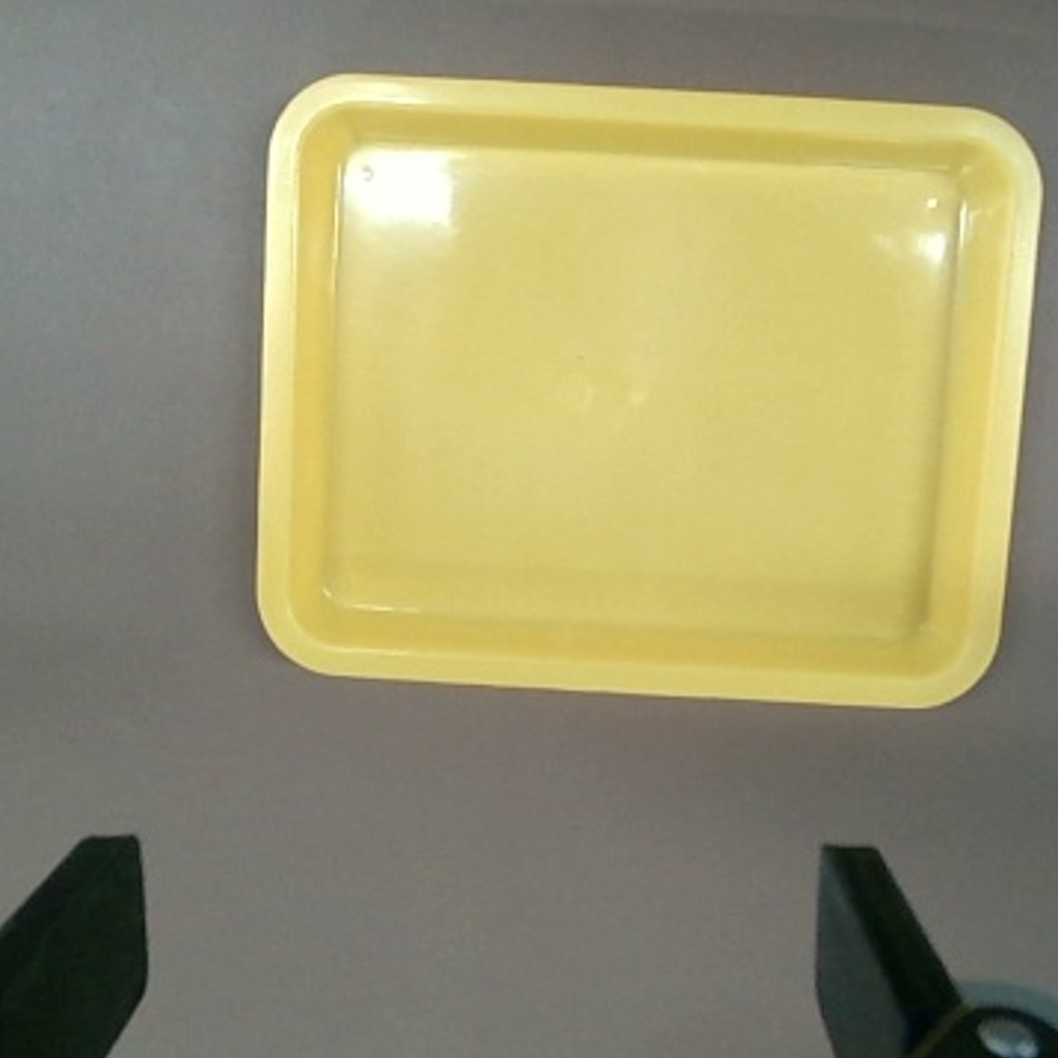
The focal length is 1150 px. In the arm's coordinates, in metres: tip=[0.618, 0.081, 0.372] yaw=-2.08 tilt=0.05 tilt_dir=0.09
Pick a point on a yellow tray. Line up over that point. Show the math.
Yellow tray: pixel (641, 374)
Spot straight below the gripper: (560, 519)
Gap right in the image ≈ 0.039 m
Gap up in the image ≈ 0.067 m
Image right, in the arm's axes = (cos(yaw), sin(yaw)) = (cos(-2.08), sin(-2.08)) = (-0.487, -0.873)
Image up, in the arm's axes = (-sin(yaw), cos(yaw)) = (0.873, -0.487)
Move = gap right × image right + gap up × image up = 0.039 × (-0.487, -0.873) + 0.067 × (0.873, -0.487) = (0.039, -0.067) m
New position = tip + move = (0.618, 0.081) + (0.039, -0.067) = (0.657, 0.014) m
Length of the move = √(0.039² + (-0.067)²) = 0.078 m
Lined up to begin with (within 0.02 m)? 0.078 ≥ 0.02, so no
